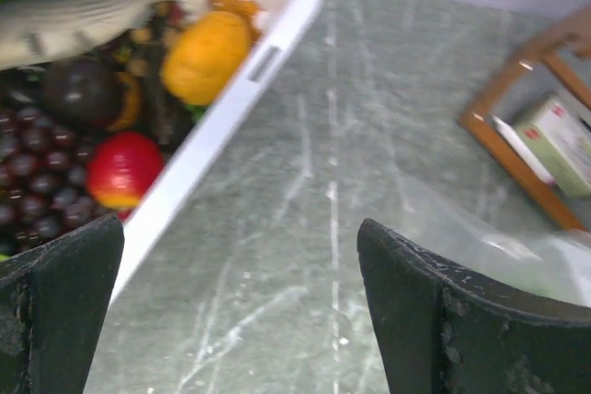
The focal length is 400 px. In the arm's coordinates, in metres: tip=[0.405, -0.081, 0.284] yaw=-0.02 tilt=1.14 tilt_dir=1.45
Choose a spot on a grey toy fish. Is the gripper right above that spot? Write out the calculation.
Grey toy fish: pixel (46, 26)
Going straight down, the gripper lands at: (196, 255)
Offset right in the picture ≈ -0.132 m
Offset up in the picture ≈ 0.171 m
Picture right, in the arm's axes = (cos(yaw), sin(yaw)) = (cos(-0.02), sin(-0.02)) = (1.000, -0.020)
Picture up, in the arm's axes = (-sin(yaw), cos(yaw)) = (0.020, 1.000)
Move = offset right × picture right + offset up × picture up = -0.132 × (1.000, -0.020) + 0.171 × (0.020, 1.000) = (-0.129, 0.174) m
Target = tip + move = (0.405, -0.081) + (-0.129, 0.174) = (0.276, 0.093) m
Distance to move = √((-0.129)² + 0.174²) = 0.217 m
Lined up (within 0.02 m)? 0.217 ≥ 0.02, so no
